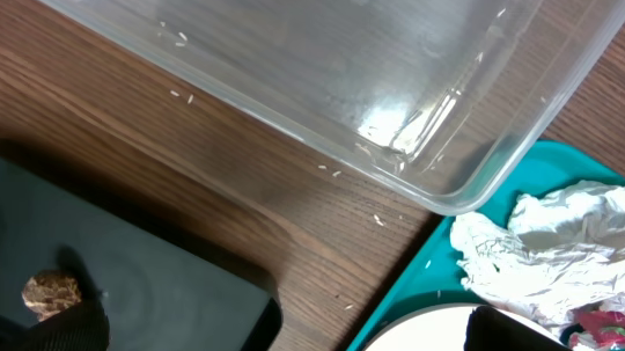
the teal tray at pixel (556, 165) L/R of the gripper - Right
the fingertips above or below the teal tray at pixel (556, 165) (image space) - Below
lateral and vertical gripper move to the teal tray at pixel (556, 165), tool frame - Right 19.1 cm, down 3.0 cm
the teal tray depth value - 26.5 cm
